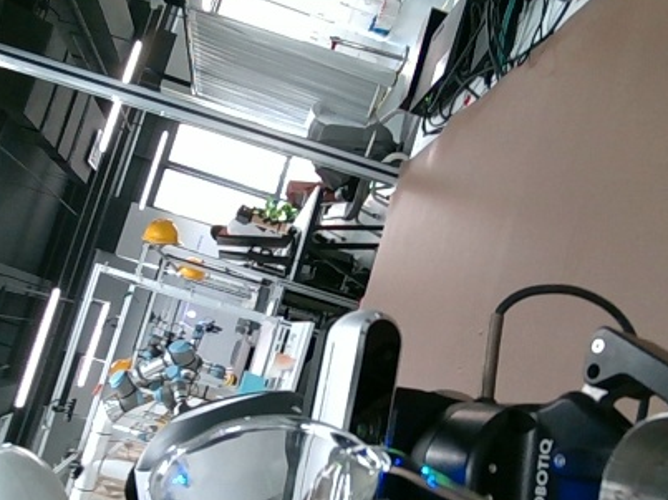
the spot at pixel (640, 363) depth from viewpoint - 24 cm.
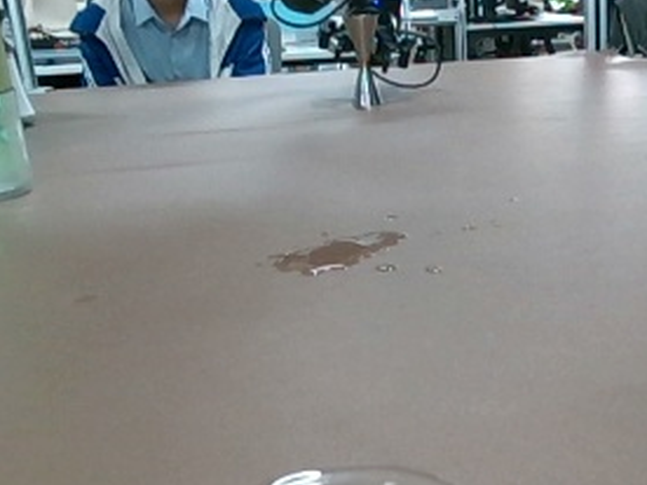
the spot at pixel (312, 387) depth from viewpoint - 35 cm.
